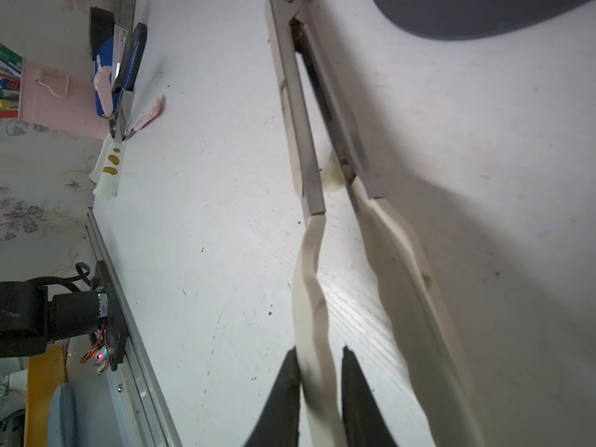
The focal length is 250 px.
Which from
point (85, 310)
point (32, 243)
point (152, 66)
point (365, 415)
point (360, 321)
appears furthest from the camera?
point (32, 243)

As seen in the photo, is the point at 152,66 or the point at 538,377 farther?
the point at 152,66

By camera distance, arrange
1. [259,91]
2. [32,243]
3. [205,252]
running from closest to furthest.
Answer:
[259,91], [205,252], [32,243]

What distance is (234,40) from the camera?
21.7 cm

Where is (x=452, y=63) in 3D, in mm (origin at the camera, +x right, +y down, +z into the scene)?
(63, -60, 95)

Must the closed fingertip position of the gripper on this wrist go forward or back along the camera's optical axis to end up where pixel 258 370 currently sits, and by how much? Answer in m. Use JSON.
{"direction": "forward", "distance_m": 0.081}

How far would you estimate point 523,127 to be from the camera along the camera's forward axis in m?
0.079

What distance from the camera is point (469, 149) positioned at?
0.296ft

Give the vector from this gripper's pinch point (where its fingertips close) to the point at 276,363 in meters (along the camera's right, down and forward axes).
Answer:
(-0.022, 0.034, 0.069)

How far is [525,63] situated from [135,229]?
0.438 metres

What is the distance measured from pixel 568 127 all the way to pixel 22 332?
539mm

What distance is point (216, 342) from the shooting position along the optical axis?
0.216m

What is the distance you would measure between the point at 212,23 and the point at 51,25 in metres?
0.487

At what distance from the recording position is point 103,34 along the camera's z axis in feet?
1.256

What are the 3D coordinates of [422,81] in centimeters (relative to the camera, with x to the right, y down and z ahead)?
(5.4, -5.7, 10.3)

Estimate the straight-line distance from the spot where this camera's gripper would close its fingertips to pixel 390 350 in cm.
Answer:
3.8

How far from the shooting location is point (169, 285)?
0.948 ft

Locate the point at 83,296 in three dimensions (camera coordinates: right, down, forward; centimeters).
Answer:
(-33.0, 10.5, 42.1)

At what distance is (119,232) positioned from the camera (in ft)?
1.465

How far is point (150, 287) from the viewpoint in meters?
0.330

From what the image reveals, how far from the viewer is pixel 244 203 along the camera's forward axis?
19.6cm

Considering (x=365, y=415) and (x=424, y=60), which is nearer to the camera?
(x=365, y=415)

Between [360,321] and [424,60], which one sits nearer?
[424,60]

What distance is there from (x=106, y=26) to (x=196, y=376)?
1.480 ft

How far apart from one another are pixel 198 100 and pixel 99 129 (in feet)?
1.108

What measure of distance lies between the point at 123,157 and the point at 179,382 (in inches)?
14.10

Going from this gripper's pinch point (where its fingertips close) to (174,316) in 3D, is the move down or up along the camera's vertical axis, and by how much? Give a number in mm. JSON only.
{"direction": "down", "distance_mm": 41}
